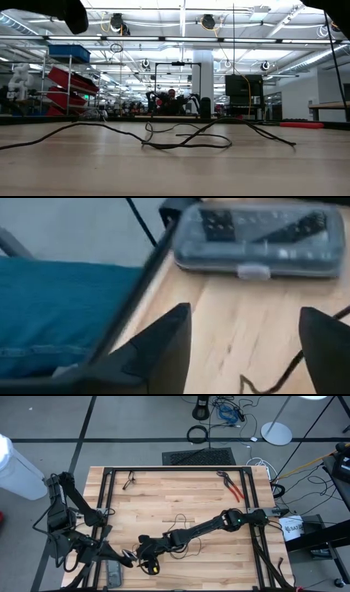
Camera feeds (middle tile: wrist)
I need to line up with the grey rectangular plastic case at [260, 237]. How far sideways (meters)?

That's 0.026m right.

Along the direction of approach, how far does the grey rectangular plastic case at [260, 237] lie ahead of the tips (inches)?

The grey rectangular plastic case at [260, 237]: 6.7in.

